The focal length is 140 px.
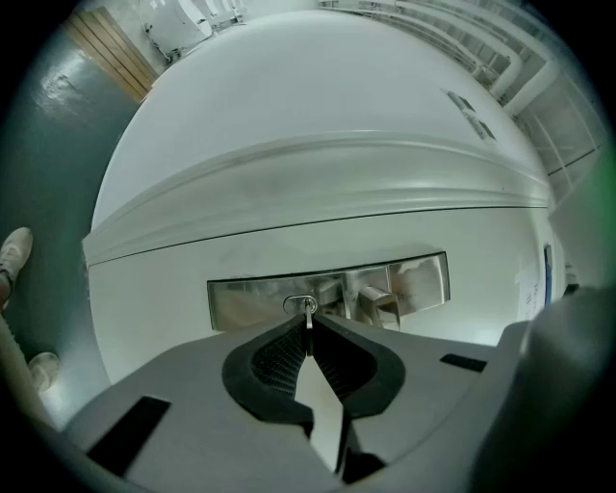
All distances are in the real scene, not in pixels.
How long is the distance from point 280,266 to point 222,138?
23.2cm

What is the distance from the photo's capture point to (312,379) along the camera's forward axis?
0.491 ft

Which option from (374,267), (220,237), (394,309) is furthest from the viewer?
(220,237)

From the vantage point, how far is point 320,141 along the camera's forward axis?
0.161 meters

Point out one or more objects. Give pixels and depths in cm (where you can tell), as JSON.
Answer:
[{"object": "small silver key", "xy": [308, 316]}, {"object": "door handle", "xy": [379, 298], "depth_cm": 10.7}]

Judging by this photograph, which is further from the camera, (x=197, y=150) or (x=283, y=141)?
(x=197, y=150)

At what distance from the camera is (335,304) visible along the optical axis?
0.150 meters

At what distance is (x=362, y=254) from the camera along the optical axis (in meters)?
0.162

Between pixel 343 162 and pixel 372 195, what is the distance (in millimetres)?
55

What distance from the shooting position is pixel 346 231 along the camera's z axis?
16.8 centimetres

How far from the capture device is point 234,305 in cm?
16.2

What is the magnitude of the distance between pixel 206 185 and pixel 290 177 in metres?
0.120

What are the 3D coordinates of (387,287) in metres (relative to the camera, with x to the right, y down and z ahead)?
(0.090, 0.047, 0.149)

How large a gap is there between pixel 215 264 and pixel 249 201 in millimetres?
95

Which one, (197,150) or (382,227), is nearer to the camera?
(382,227)

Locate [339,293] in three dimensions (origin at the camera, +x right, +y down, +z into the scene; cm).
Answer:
(3.5, 5.2, 15.2)

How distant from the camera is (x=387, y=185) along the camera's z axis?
16.3 cm

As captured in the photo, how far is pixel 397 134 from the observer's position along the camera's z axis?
0.156m
